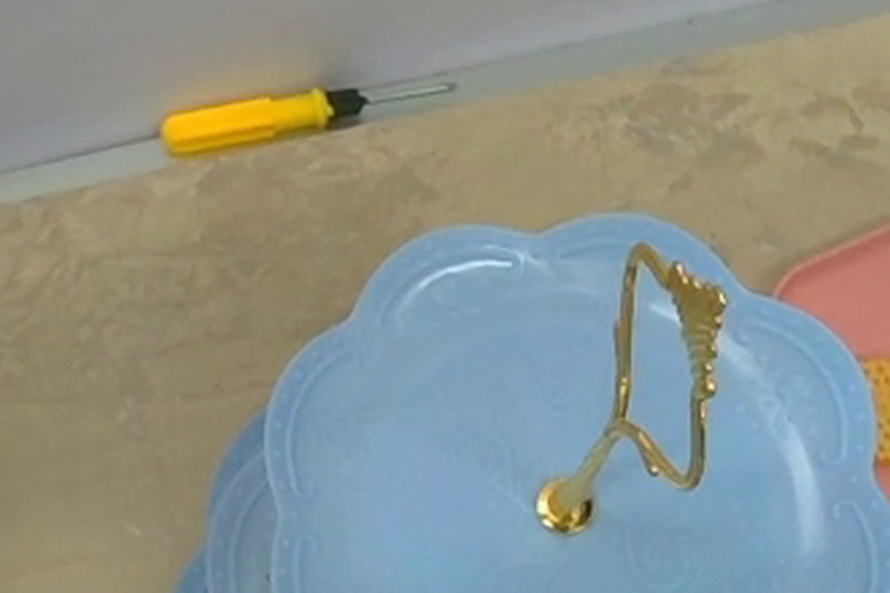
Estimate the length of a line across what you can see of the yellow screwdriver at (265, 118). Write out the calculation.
True size ≈ 14.6 cm
Edge pixels: (163, 137), (450, 85)
Size in the image = √((450 − 163)² + (137 − 85)²) = 292 px
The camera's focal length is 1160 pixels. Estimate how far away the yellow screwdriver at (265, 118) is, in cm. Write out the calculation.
Distance = focal length × true size / size in the image = 1160 × 14.6 / 292 = 58.0 cm
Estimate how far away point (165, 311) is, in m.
0.539
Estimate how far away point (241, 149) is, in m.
0.577
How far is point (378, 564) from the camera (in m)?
0.287
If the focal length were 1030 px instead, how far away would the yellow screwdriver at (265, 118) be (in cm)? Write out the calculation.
Distance = focal length × true size / size in the image = 1030 × 14.6 / 292 = 51.5 cm
